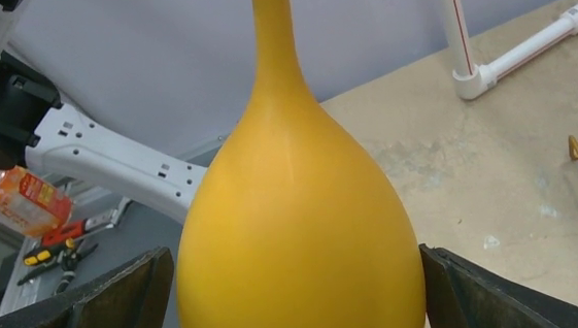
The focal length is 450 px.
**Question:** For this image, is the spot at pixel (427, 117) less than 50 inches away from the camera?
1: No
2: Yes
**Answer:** 2: Yes

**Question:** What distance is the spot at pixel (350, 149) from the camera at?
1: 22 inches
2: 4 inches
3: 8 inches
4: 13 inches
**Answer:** 2: 4 inches

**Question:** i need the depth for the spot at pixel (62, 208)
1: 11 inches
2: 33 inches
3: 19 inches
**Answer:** 2: 33 inches

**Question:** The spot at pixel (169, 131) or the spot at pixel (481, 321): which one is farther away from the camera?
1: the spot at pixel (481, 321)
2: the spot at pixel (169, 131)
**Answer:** 2: the spot at pixel (169, 131)

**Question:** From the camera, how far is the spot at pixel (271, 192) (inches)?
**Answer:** 4 inches.

